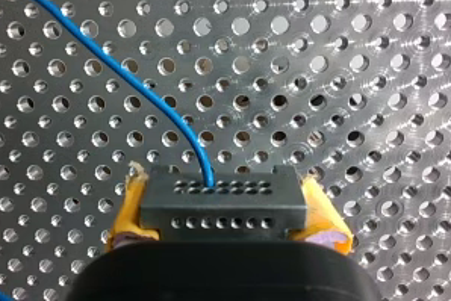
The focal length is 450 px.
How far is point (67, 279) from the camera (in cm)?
28.4
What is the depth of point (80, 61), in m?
0.25
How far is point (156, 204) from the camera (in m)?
0.11
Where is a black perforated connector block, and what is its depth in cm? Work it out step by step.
Position in the image: (251, 207)
Edge pixels: (141, 203), (304, 203)
Size in the image = 304 - 141 = 163 px
Actual size ≈ 4.0 cm
Distance = focal length · actual size / size in the image = 450 · 4.0 / 163 = 11.0 cm
